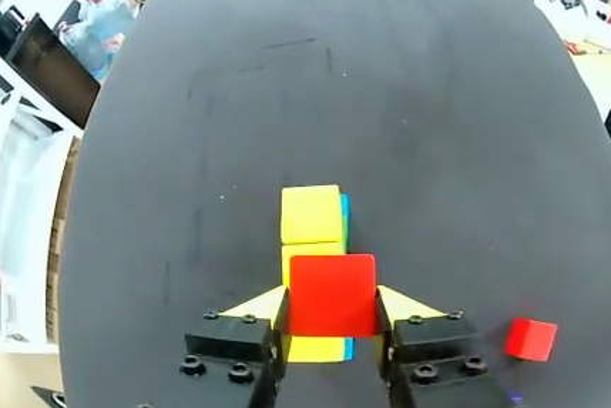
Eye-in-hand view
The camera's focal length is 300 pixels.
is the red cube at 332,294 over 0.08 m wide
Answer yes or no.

no

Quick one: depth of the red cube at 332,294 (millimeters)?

approx. 99 mm

